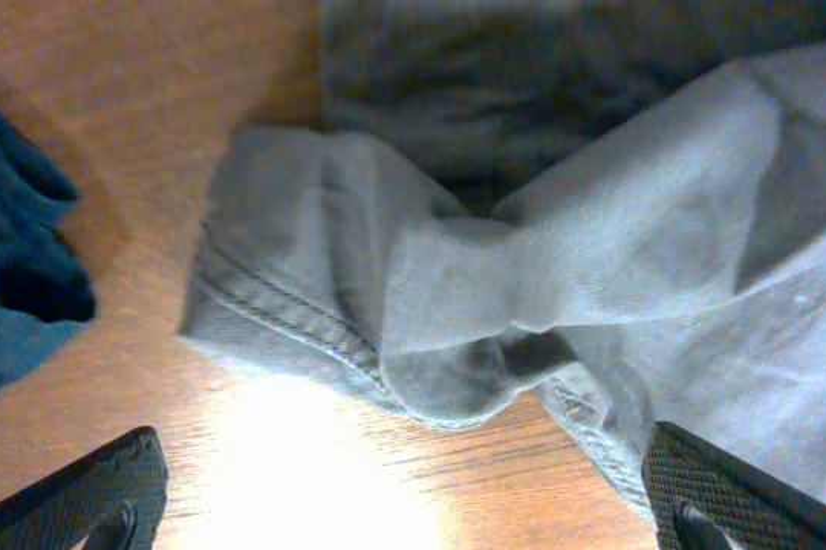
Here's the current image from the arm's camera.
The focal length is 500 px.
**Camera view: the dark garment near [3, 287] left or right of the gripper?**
That's left.

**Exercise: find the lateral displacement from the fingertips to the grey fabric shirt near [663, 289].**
About 74 millimetres right, I think.

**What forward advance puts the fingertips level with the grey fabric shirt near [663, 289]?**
Roughly 56 millimetres.

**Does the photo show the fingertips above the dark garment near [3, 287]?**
No.

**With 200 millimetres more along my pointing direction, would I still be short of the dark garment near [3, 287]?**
No

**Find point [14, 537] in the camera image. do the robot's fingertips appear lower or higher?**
The robot's fingertips are higher in the camera image.

